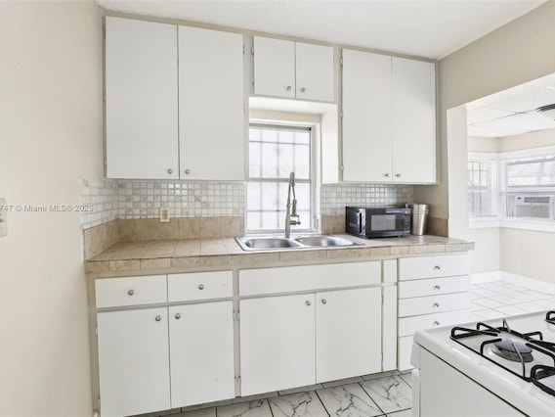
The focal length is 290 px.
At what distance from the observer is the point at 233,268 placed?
1.73 m

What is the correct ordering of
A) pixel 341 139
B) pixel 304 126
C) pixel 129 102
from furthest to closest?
1. pixel 304 126
2. pixel 341 139
3. pixel 129 102

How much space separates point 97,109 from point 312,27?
4.92 feet

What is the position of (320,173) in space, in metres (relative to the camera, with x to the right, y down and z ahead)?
(0.39, -0.32, 2.64)

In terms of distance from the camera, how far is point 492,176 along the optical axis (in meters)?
4.40

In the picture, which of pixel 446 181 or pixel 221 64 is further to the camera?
pixel 446 181

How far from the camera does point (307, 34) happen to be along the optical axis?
210cm

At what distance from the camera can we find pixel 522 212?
13.8 ft

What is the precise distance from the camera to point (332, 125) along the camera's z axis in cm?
236

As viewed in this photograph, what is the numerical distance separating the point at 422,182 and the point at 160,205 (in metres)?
2.14

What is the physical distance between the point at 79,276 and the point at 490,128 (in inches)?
179

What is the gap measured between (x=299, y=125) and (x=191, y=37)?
1.13 m

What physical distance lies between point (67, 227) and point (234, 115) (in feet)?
3.91

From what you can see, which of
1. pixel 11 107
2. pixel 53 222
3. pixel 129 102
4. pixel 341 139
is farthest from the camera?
pixel 341 139

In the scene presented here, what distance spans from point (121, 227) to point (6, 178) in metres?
1.29

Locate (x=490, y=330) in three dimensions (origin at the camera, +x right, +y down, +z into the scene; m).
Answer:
(0.63, 0.36, 0.86)

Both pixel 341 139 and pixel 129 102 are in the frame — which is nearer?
pixel 129 102

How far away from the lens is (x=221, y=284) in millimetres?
1703

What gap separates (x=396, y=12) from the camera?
6.05ft

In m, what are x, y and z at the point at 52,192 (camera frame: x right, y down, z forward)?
(-0.95, -0.07, 1.24)

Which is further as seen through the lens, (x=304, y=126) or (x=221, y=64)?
(x=304, y=126)

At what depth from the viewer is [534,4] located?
173 cm

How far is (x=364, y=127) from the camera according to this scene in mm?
2295
